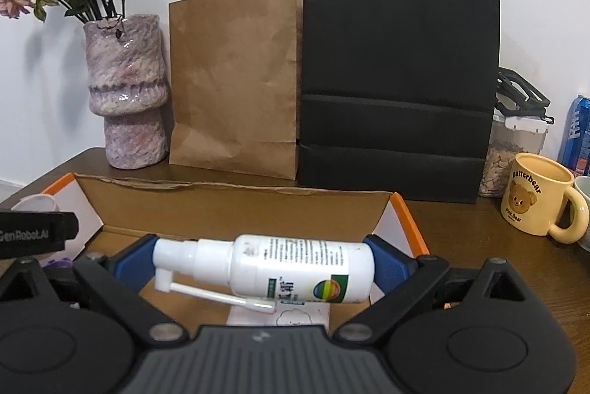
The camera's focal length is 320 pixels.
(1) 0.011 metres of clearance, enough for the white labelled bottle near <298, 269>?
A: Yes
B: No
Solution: B
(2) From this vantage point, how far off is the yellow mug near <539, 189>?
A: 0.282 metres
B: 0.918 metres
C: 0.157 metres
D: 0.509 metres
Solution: A
